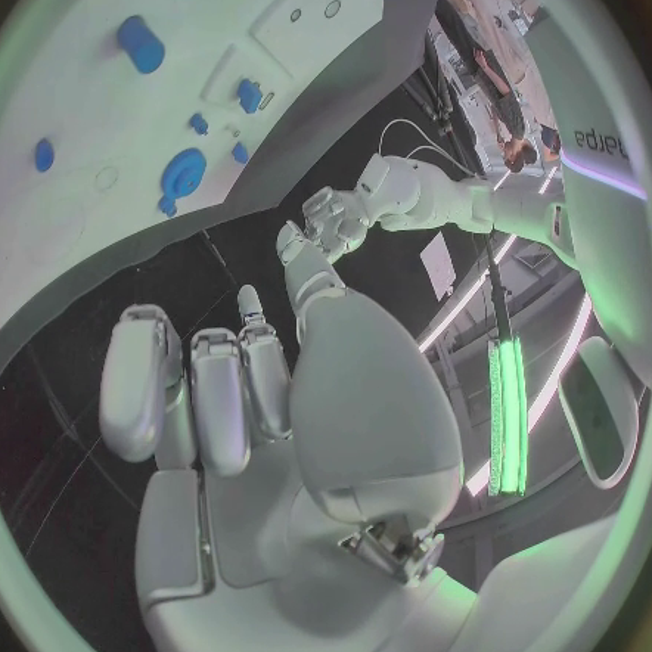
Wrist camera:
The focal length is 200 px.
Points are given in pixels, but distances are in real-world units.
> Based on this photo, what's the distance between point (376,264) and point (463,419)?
204.5 cm.
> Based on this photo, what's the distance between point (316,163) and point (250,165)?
43.1 cm.
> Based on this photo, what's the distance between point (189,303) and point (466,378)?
336.1 cm.
